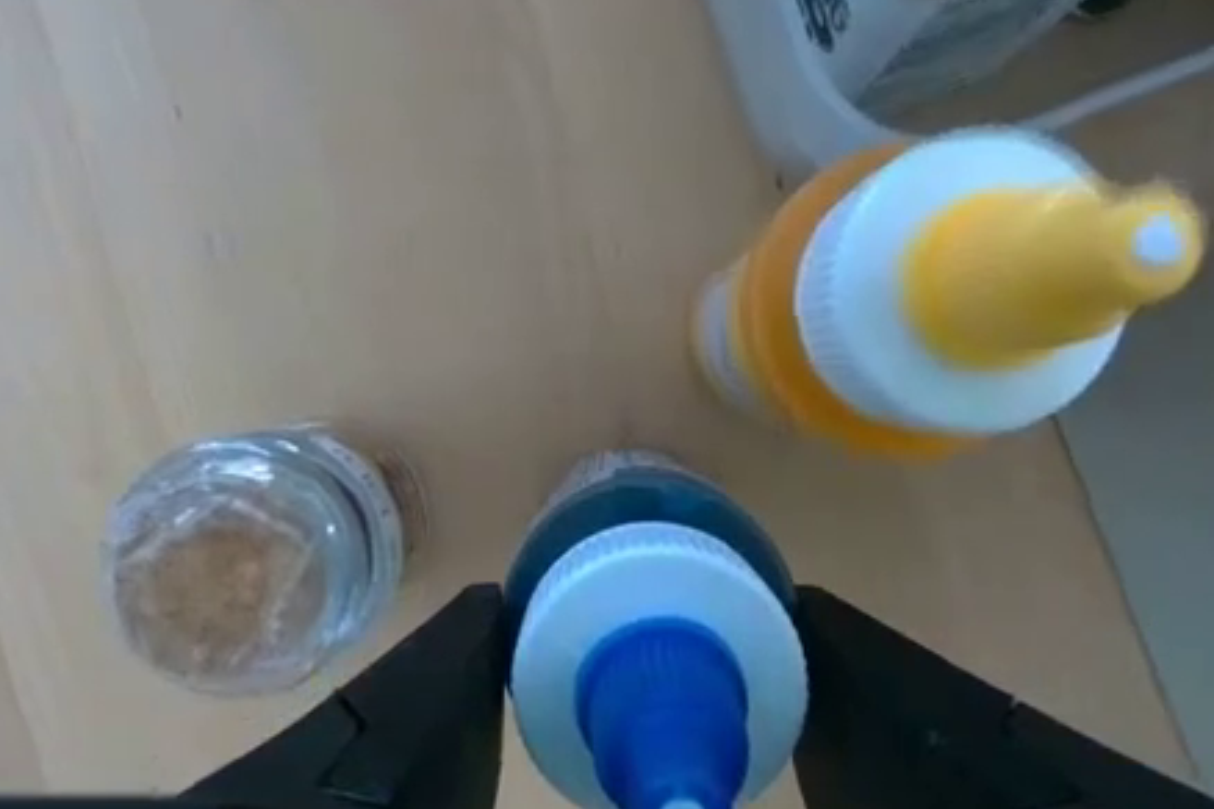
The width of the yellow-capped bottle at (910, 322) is 36 millimeters.
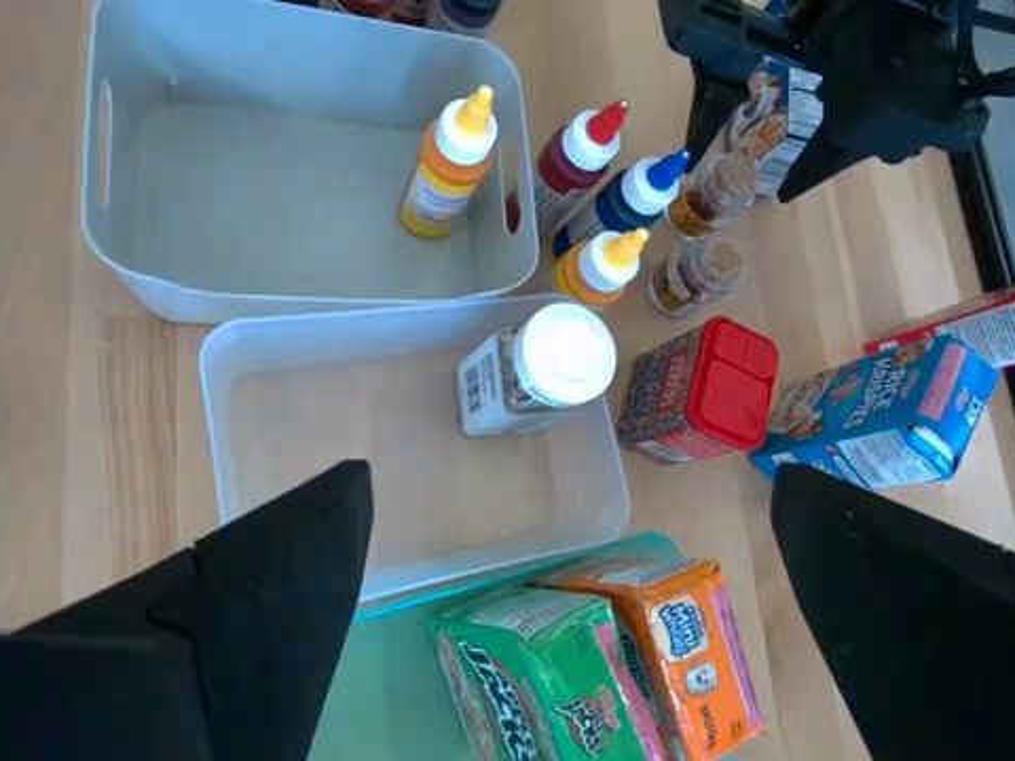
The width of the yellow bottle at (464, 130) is 32 millimeters.
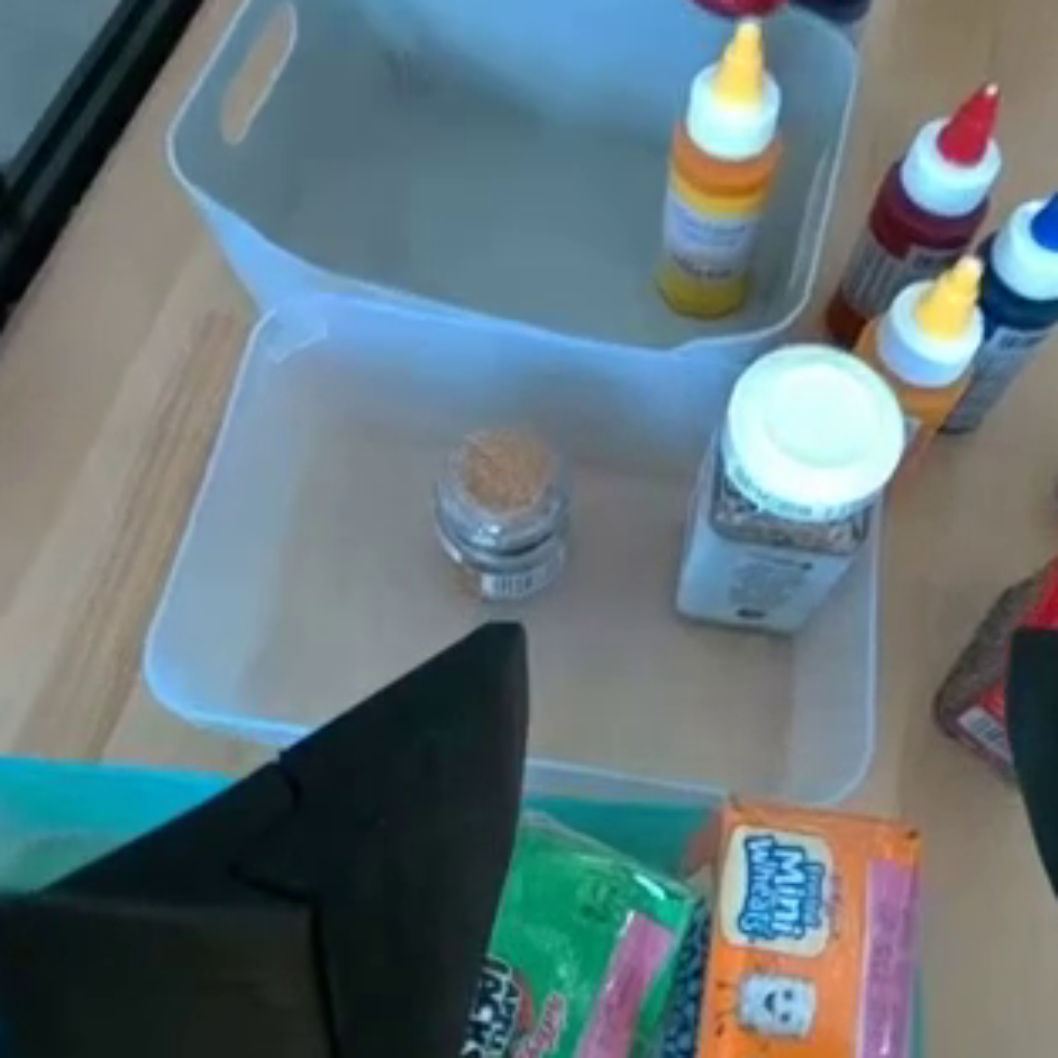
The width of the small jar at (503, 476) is 37 millimeters.
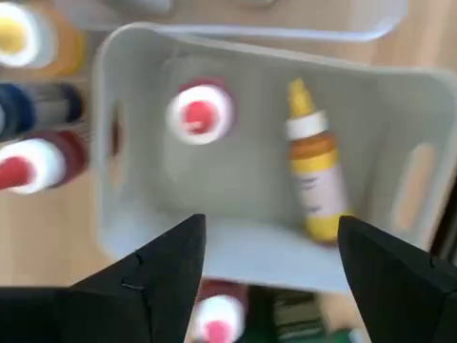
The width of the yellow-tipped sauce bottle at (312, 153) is 33 millimeters.
